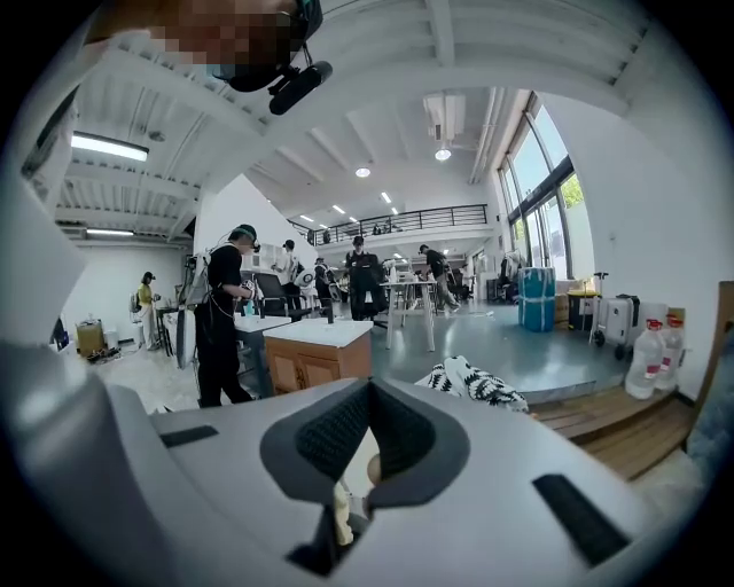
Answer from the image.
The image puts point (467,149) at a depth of 15 ft.
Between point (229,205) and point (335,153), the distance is 15 ft.
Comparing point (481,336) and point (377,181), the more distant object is point (377,181).
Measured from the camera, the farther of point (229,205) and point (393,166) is point (393,166).
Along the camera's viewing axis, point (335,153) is 17 ft out.
